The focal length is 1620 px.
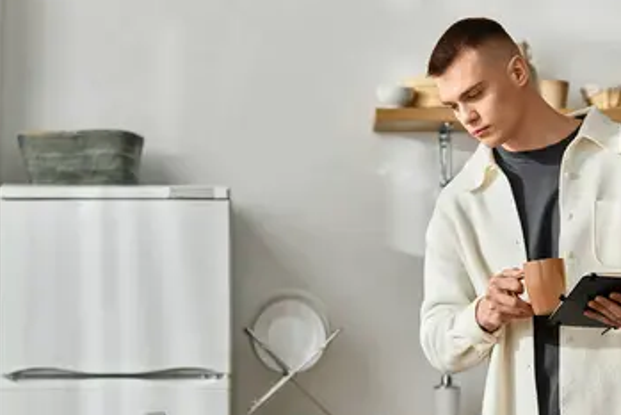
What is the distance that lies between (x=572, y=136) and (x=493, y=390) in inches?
21.4

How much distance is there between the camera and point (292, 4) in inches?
228

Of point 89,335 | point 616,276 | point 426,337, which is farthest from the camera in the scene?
point 89,335

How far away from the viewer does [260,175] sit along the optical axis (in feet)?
18.7

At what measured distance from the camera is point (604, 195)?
3.22 metres

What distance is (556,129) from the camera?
3.31 meters

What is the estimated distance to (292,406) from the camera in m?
5.59

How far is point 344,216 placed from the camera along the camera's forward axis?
5.70 metres

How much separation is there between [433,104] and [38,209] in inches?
54.1

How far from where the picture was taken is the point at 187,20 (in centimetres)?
580

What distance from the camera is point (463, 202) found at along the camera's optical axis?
11.0 feet

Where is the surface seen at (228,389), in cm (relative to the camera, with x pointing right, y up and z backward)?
(-26, -57, -513)

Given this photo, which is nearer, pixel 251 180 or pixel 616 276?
pixel 616 276

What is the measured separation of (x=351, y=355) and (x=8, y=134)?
1.43 metres

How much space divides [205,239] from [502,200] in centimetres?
204

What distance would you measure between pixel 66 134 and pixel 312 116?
896 millimetres

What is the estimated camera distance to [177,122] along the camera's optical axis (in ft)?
18.9

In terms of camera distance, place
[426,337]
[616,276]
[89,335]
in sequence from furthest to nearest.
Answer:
[89,335]
[426,337]
[616,276]

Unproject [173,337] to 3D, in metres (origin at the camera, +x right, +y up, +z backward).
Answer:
(-0.44, -0.41, -5.17)

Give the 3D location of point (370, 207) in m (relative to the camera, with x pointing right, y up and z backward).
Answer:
(0.21, 0.00, -5.70)

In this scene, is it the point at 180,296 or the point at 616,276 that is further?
the point at 180,296

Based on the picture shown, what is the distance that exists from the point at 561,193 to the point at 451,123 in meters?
2.33
